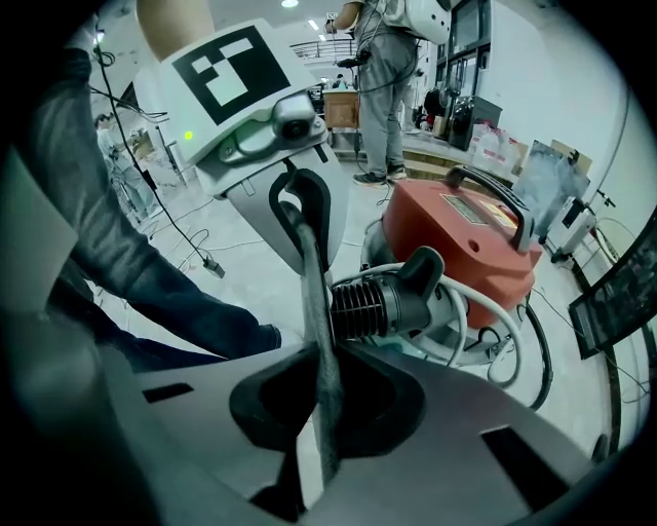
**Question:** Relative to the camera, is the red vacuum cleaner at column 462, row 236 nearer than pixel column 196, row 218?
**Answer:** yes

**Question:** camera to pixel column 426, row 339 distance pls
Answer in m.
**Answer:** about 0.153 m

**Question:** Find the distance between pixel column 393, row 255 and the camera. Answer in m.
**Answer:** about 0.176 m

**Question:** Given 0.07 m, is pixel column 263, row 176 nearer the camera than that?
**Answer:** no

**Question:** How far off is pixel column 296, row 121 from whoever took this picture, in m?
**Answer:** about 0.082 m

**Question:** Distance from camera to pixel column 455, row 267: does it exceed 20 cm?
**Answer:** no

